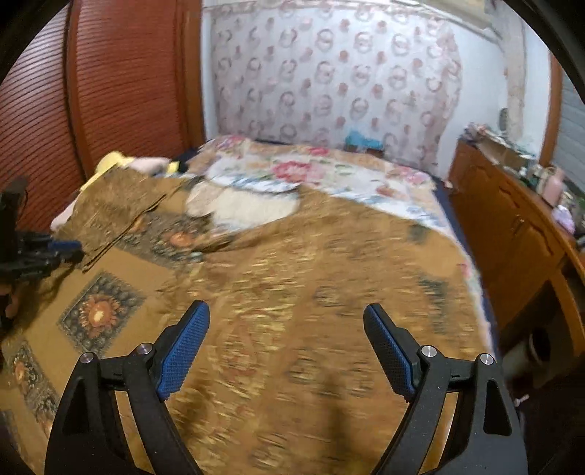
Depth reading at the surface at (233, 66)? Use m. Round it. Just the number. 1.6
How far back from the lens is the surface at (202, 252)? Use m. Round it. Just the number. 0.2
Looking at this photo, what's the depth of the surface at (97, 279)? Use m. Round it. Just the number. 0.2
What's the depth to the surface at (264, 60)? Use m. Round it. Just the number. 1.5
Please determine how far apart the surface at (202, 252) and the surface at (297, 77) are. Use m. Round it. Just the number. 2.0
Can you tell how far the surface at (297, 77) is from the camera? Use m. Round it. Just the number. 1.6
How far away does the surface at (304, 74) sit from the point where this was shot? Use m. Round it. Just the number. 1.5
